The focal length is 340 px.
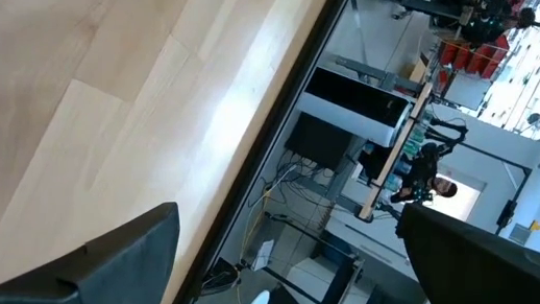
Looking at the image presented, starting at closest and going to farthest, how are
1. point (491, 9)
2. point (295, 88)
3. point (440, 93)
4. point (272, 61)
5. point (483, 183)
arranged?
point (272, 61) → point (295, 88) → point (491, 9) → point (483, 183) → point (440, 93)

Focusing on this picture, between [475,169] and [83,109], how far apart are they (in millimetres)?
4123

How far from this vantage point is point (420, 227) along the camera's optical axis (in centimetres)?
10.0

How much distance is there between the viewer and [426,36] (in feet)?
15.802

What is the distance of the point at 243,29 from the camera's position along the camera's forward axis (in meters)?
0.296

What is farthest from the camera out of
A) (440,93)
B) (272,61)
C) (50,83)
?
(440,93)

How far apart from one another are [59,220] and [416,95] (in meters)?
3.283

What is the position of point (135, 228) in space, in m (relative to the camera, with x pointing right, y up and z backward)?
(-0.033, -0.018, -0.081)

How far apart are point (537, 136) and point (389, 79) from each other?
2006 millimetres

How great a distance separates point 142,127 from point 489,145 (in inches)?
177.16

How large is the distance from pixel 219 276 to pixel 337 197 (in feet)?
9.237

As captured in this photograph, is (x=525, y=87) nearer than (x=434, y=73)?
Yes

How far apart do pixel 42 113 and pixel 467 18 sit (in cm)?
392.9

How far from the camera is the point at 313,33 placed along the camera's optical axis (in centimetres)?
42.4

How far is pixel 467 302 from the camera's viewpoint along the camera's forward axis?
0.268ft

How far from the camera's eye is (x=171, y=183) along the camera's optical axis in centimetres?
29.9

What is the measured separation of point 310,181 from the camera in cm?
329.0

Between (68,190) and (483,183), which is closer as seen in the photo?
(68,190)

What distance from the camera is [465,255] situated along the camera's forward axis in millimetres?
83

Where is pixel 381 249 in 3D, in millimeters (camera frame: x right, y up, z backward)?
(1370, -1202, -4208)

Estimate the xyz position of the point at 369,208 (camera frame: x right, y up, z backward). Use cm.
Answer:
(86.5, -49.2, -297.4)

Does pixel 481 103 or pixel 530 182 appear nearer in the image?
pixel 530 182

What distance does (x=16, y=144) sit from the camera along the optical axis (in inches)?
6.57
